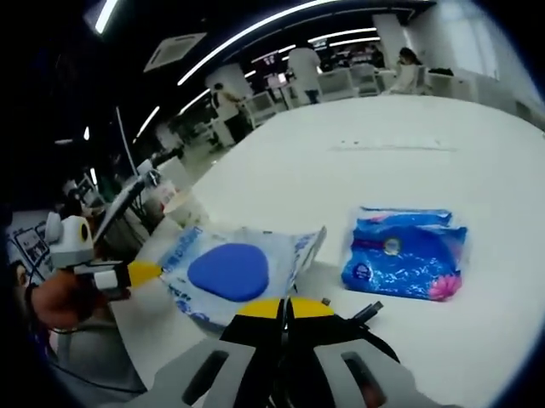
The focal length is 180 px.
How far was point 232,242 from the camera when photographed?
0.215 meters

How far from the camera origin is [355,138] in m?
0.384

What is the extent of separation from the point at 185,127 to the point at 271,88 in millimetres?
2557

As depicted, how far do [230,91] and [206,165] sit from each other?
1.488 metres

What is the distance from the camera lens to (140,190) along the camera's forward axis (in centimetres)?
42.1

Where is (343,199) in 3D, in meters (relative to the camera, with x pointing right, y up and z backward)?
(0.093, 0.019, -0.255)

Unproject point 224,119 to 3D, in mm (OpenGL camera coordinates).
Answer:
(-1007, 1674, -2830)

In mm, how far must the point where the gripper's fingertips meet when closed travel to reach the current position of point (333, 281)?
65

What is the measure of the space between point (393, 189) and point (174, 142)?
493.4cm

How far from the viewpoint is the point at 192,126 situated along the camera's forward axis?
12.214 ft

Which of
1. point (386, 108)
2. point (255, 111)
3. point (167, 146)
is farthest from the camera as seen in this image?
point (167, 146)

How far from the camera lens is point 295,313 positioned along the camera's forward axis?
8.5 cm

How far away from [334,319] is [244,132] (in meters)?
3.507

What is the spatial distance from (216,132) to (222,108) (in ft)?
2.581

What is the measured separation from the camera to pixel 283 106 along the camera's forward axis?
285.0 cm

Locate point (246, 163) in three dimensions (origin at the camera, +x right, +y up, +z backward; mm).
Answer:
(-100, 144, -513)

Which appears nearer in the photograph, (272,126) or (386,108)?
(386,108)

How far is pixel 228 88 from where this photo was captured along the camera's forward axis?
8.373ft

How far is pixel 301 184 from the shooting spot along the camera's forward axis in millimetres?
325

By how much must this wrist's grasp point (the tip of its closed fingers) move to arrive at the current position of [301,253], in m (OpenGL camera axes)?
(0.006, 0.021, -0.018)

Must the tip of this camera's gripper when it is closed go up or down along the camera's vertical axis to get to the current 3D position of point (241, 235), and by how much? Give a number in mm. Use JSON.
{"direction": "up", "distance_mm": 26}

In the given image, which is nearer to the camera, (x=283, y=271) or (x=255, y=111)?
(x=283, y=271)

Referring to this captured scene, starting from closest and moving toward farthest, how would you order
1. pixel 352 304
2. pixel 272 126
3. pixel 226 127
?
pixel 352 304
pixel 272 126
pixel 226 127

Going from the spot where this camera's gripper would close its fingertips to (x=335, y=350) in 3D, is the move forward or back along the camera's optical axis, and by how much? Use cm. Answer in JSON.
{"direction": "back", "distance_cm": 7.7}

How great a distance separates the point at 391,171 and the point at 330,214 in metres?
0.138

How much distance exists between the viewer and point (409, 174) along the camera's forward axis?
0.770ft
